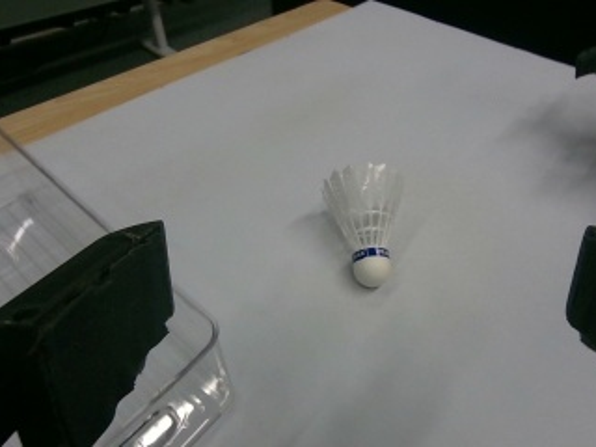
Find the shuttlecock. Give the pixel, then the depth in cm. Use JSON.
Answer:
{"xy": [365, 224], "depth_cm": 27.6}

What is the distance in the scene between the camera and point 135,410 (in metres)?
0.228

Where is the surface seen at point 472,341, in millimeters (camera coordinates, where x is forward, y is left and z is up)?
(252, -113, -77)

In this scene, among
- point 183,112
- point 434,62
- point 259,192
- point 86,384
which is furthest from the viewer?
point 434,62

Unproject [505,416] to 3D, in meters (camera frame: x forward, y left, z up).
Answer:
(0.221, -0.119, -0.111)

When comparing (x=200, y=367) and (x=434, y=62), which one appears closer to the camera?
(x=200, y=367)

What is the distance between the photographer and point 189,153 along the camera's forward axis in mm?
382

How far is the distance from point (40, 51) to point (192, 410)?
1.883m

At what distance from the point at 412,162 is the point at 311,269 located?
158 millimetres

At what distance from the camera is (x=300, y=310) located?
0.270m

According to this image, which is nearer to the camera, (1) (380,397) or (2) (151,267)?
(2) (151,267)

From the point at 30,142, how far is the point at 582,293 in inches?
18.35

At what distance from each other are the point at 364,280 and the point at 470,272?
0.085 m

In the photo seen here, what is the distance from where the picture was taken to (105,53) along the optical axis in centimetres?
175.4

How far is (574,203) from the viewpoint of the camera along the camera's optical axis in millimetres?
339

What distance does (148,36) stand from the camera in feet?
6.117

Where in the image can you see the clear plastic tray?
(2, 231)

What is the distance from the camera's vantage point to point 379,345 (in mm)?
252

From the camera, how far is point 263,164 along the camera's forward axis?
37.2 cm
